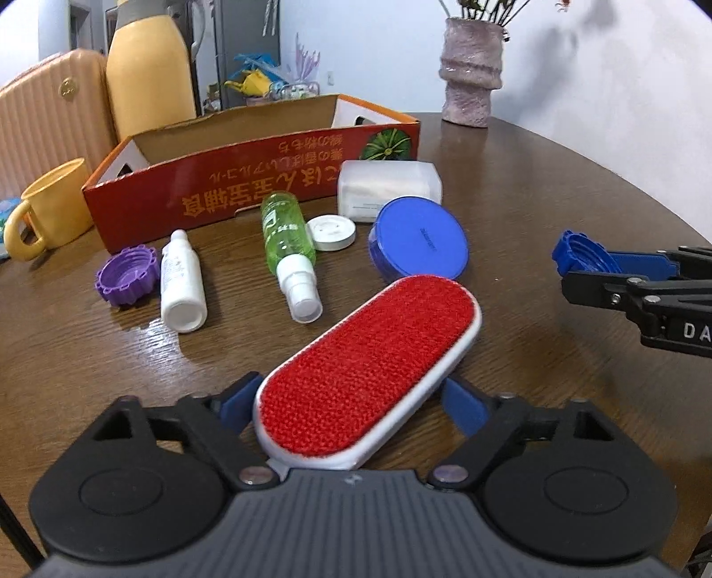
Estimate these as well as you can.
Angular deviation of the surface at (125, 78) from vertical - 4 degrees
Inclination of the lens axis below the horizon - 42 degrees
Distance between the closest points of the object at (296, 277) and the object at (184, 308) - 4.5 centimeters
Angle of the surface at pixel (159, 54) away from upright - 10 degrees
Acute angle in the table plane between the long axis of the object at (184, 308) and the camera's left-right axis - 68 degrees
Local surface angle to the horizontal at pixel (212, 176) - 87 degrees
